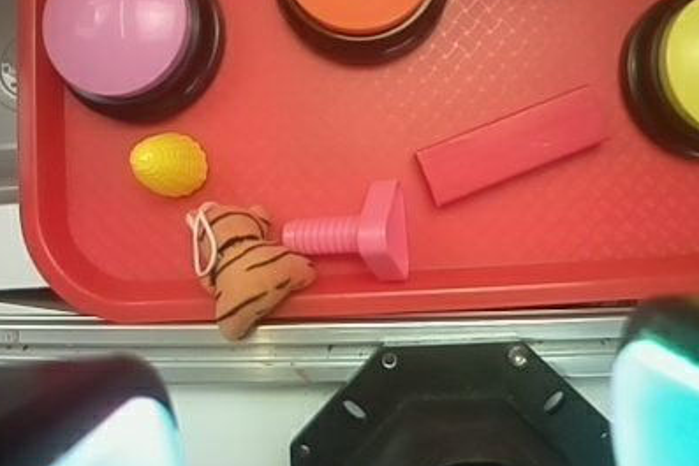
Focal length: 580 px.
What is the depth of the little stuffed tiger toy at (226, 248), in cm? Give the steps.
Physical span ≈ 5.9 cm
Endpoints: (197, 210), (274, 309)
Span in pixels = sqrt((274 - 197)^2 + (309 - 210)^2) = 125 px
Distance = focal length * physical span / span in pixels = 580 * 5.9 / 125 = 27.4 cm
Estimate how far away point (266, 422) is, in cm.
29.0
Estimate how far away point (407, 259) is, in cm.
28.7
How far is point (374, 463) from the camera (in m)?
0.23
